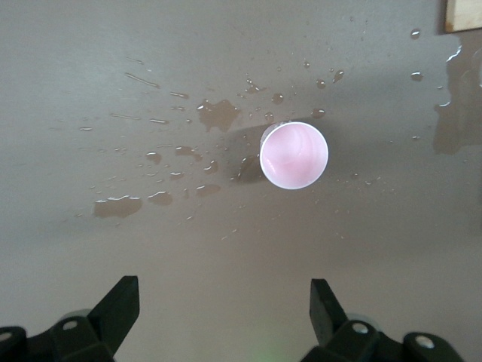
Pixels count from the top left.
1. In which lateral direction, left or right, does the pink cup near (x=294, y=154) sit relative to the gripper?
The pink cup near (x=294, y=154)? right.
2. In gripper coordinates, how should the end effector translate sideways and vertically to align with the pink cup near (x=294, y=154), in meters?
Move 0.079 m right and 0.082 m up.
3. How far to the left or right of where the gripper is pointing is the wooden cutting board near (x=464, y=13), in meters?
0.276 m right, more or less.
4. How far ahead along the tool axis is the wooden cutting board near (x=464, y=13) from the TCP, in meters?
Around 0.210 m to go.
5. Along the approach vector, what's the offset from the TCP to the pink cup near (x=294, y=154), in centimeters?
24.4 cm more.
